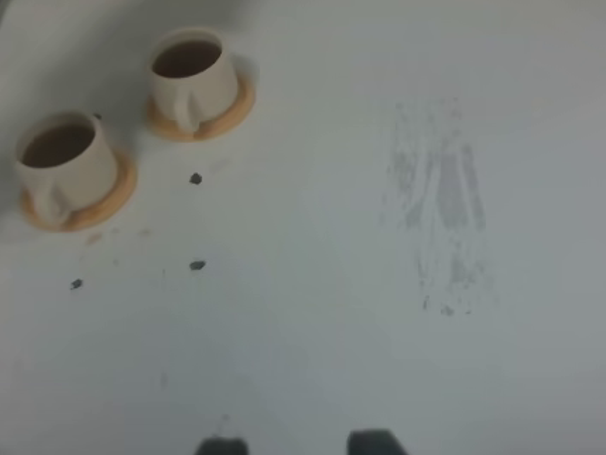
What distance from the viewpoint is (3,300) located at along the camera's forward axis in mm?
485

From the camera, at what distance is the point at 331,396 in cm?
41.3

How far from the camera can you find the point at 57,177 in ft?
1.61

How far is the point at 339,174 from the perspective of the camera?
0.52 m

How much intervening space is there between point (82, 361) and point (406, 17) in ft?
1.09

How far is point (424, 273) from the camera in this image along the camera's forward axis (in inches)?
17.94

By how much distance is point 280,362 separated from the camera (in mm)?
430

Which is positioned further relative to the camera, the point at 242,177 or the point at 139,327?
the point at 242,177

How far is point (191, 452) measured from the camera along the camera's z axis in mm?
403

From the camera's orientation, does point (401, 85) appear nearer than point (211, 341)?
No

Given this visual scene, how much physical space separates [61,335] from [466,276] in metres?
0.22

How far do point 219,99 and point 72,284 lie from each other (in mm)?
155

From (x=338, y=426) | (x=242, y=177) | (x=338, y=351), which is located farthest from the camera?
(x=242, y=177)

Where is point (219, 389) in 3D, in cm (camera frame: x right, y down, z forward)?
(-4.2, 8.2, 42.5)

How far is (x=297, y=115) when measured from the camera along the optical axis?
559 mm

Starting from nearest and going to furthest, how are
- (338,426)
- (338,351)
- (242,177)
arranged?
(338,426)
(338,351)
(242,177)

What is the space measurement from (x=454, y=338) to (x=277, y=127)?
0.20 metres

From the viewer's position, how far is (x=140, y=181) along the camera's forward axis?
53.7 centimetres

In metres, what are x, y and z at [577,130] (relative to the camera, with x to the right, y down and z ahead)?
(0.159, -0.056, 0.510)

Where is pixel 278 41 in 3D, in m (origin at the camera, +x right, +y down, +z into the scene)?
(-0.017, -0.132, 0.615)

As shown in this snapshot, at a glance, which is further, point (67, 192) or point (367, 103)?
point (367, 103)

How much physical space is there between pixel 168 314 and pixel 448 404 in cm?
15.8

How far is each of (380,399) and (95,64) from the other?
1.170 ft
